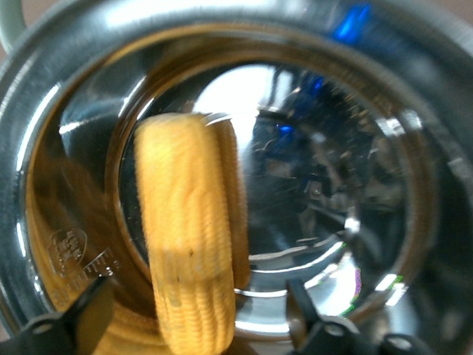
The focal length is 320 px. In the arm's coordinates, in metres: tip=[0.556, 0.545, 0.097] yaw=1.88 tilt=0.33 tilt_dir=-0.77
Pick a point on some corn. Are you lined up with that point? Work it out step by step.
Corn: at (177, 154)
Going straight down, the gripper lands at: (201, 288)
Offset right in the image ≈ -0.004 m
Offset up in the image ≈ 0.073 m
Image right, in the arm's axes = (cos(yaw), sin(yaw)) = (cos(1.88), sin(1.88)) = (-0.304, 0.953)
Image up, in the arm's axes = (-sin(yaw), cos(yaw)) = (-0.953, -0.304)
Move = offset right × image right + offset up × image up = -0.004 × (-0.304, 0.953) + 0.073 × (-0.953, -0.304) = (-0.068, -0.026) m
Target = tip + move = (0.556, 0.545) + (-0.068, -0.026) = (0.488, 0.519) m
Length of the move = √((-0.068)² + (-0.026)²) = 0.073 m
Lined up (within 0.02 m)? 0.073 ≥ 0.02, so no
